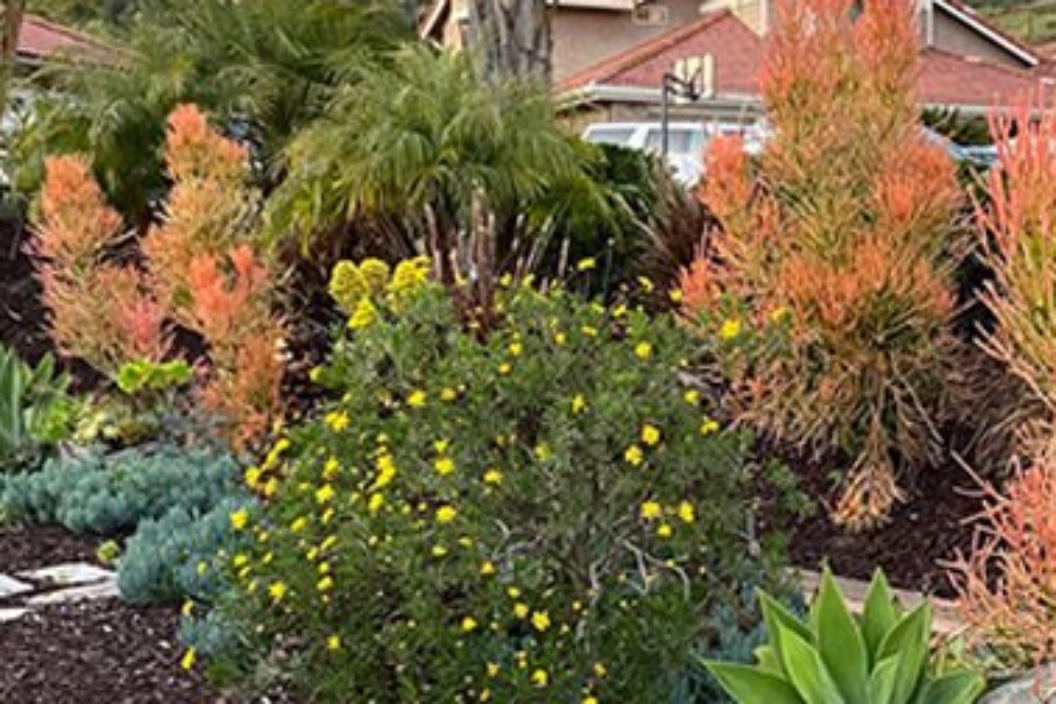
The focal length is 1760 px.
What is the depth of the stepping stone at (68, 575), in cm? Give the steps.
Opposite edges: (30, 577), (115, 574)
Real size: about 29.8 cm
Size in pixels = sqrt((115 - 30)^2 + (577 - 574)^2) = 85 px
Distance = focal length * real size / size in pixels = 1760 * 29.8 / 85 = 617.0 cm
